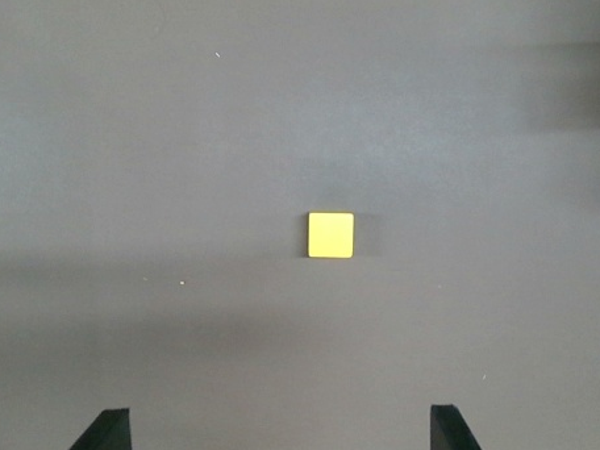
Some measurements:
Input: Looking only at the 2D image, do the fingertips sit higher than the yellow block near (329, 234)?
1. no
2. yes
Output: 1
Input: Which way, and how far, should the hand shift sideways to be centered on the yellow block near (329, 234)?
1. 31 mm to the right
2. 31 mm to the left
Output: 1
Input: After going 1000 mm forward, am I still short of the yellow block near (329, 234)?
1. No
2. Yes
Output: 1
